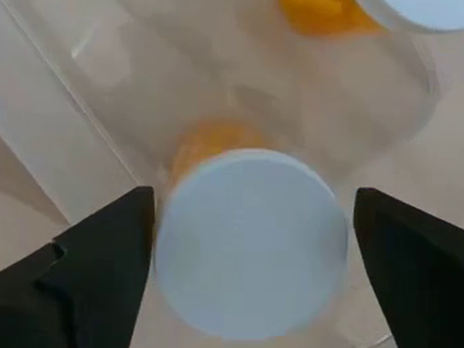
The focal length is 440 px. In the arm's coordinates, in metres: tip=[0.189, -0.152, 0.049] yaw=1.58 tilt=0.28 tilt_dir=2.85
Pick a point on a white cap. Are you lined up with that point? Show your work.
White cap: pixel (249, 241)
Going straight down, the gripper lands at: (262, 204)
Error right in the picture ~ -0.005 m
Error up in the picture ~ -0.005 m
Picture right, in the arm's axes = (cos(yaw), sin(yaw)) = (cos(1.58), sin(1.58)) = (-0.009, 1.000)
Picture up, in the arm's axes = (-sin(yaw), cos(yaw)) = (-1.000, -0.009)
Move = error right * picture right + error up * picture up = -0.005 * (-0.009, 1.000) + (-0.005) * (-1.000, -0.009) = (0.005, -0.005) m
Target = tip + move = (0.189, -0.152) + (0.005, -0.005) = (0.194, -0.157) m
Length of the move = sqrt(0.005**2 + (-0.005)**2) = 0.007 m
Lined up (within 0.02 m)? 0.007 < 0.02, so yes
